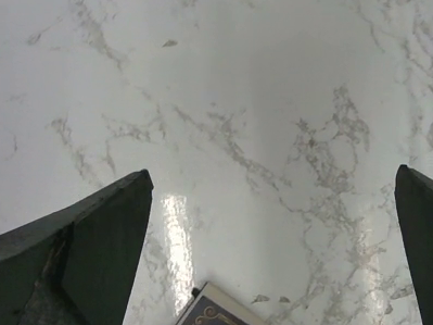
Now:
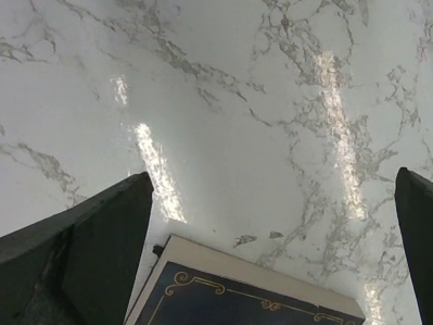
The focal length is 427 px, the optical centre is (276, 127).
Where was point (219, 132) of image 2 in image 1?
[256, 209]
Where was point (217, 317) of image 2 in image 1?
out of view
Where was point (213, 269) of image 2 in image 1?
[233, 312]
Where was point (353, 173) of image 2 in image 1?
[350, 260]
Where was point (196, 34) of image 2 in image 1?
[253, 141]
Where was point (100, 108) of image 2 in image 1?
[181, 179]
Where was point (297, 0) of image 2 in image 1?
[321, 129]
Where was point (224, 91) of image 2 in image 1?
[264, 182]
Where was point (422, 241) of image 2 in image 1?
on the gripper
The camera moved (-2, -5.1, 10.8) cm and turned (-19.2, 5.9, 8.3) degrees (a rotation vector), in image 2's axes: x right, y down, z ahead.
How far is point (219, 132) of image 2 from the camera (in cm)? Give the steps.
Same point in image 1: (256, 209)
Lens distortion: small
Corrected for the turn = (256, 209) rotated by (19.2, -5.9, -8.3) degrees = (213, 70)
Shift in y = 70 - 132 = -62 px
Pixels from centre = 70 - 127 = -57 px
Depth = (focal length · move down - pixels from centre · move ahead) / shift = (427 · (-5.1) - (-57) · 10.8) / (-62) = (-2177.7 - (-615.6)) / (-62) = -1562.1 / (-62) = 25.2 cm
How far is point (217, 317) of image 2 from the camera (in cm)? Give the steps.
Same point in image 1: out of view, so can't triangulate
Depth ≈ 26.1 cm
